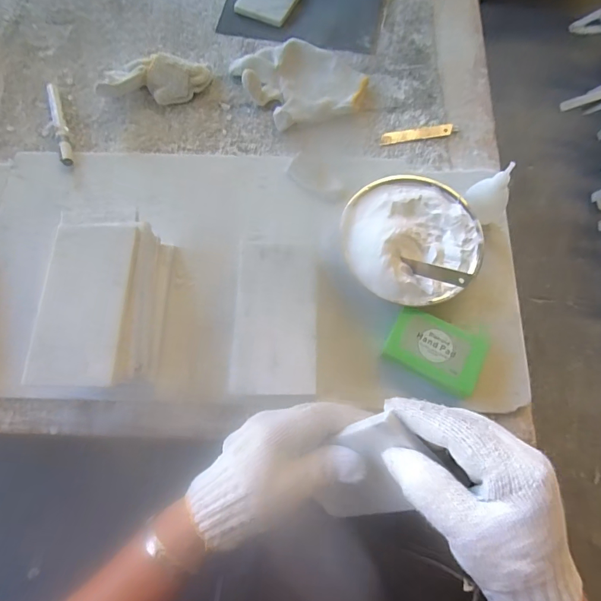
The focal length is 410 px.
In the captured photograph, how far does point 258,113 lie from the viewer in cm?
54.8

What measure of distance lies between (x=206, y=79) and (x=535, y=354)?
4.171 feet

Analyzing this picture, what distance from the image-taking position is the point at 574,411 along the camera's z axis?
127.7 cm

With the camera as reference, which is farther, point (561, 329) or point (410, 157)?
point (561, 329)

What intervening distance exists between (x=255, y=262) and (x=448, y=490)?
0.258m

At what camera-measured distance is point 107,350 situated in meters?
0.357

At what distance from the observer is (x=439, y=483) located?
0.235 meters

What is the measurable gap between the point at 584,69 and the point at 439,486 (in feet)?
6.488

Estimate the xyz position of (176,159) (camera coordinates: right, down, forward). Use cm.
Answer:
(-15.8, -17.9, 52.2)

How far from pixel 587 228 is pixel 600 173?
19.5 centimetres

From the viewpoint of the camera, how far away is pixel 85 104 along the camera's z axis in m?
0.558

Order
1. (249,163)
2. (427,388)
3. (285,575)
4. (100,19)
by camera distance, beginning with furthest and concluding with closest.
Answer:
(100,19), (249,163), (427,388), (285,575)

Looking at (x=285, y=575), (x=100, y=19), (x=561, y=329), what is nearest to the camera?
(x=285, y=575)

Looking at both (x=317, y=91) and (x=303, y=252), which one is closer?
(x=303, y=252)

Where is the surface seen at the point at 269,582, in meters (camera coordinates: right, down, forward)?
(-0.026, 0.244, 0.355)

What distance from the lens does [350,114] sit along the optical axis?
53.3cm

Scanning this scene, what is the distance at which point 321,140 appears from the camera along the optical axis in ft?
1.729

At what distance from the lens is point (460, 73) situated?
0.570 meters

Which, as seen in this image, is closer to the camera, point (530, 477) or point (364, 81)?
point (530, 477)

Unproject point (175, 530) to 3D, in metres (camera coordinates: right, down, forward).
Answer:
(-0.086, 0.158, 0.282)

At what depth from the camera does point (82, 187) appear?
50.8 cm

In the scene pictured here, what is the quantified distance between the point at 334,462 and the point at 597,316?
141.5cm

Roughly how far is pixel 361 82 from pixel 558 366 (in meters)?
1.176
